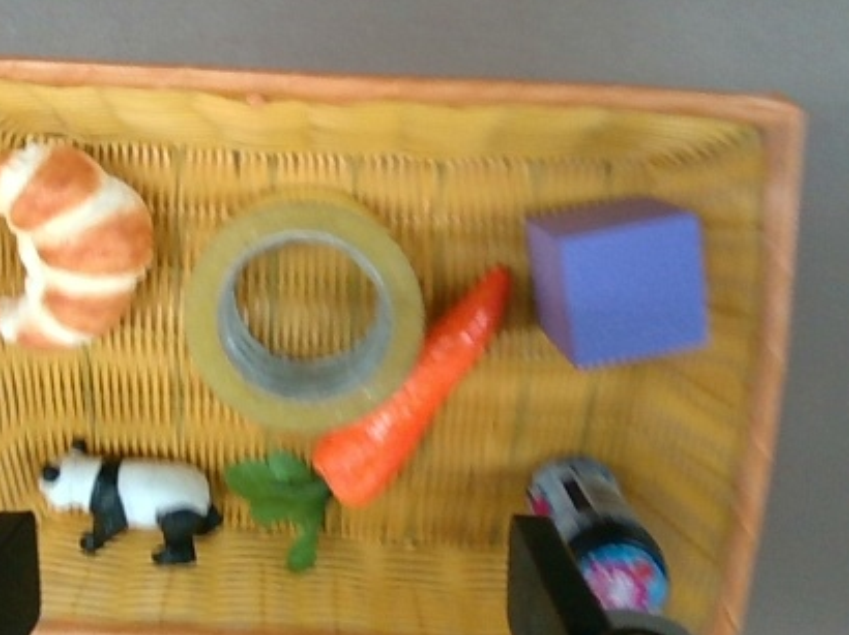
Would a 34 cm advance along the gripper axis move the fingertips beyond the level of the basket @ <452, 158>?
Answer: Yes
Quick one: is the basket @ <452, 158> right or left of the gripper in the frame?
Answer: Right
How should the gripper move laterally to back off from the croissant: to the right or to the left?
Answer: Right
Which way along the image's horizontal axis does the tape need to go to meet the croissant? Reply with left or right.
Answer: Left
